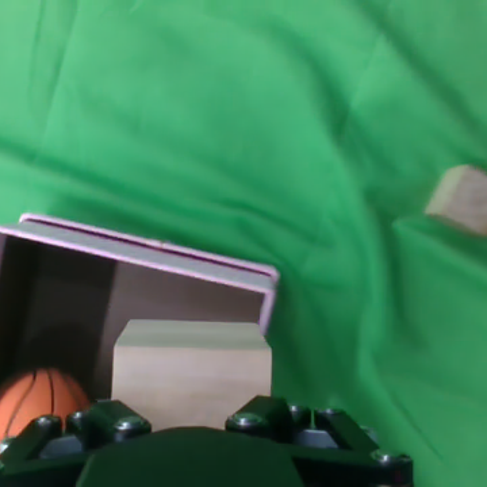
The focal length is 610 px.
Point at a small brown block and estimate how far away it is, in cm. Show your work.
Location: (470, 202)
Endpoints: (458, 226), (483, 172)
Size in the image = √((483 − 458)² + (226 − 172)²) = 60 px
Real size ≈ 3.3 cm
Depth = focal length × real size / size in the image = 610 × 3.3 / 60 = 33.5 cm
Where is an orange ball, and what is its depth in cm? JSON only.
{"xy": [42, 392], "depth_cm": 33.5}
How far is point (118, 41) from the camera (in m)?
0.374
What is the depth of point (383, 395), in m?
0.376
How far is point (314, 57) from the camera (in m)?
0.367
